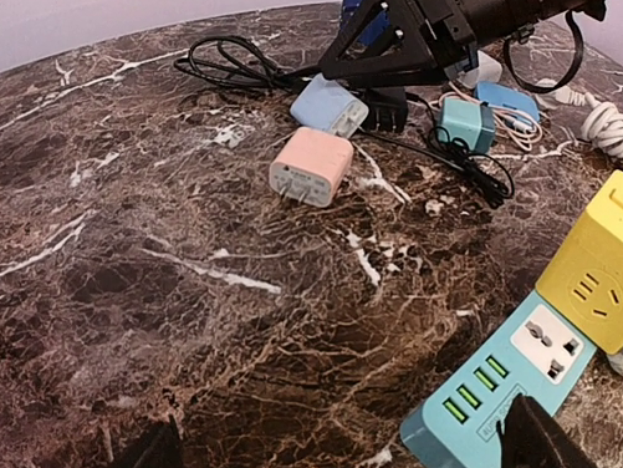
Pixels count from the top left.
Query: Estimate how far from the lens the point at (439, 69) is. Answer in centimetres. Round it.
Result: Somewhere near 27 cm.
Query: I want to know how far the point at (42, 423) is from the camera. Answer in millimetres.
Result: Its depth is about 163 mm.
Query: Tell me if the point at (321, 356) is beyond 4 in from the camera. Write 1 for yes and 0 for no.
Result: 1
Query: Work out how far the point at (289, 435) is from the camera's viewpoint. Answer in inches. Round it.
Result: Roughly 7 in.
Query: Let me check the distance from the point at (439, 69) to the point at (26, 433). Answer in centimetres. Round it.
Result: My estimate is 32 cm.
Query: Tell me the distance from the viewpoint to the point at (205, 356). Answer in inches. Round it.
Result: Estimated at 8 in.
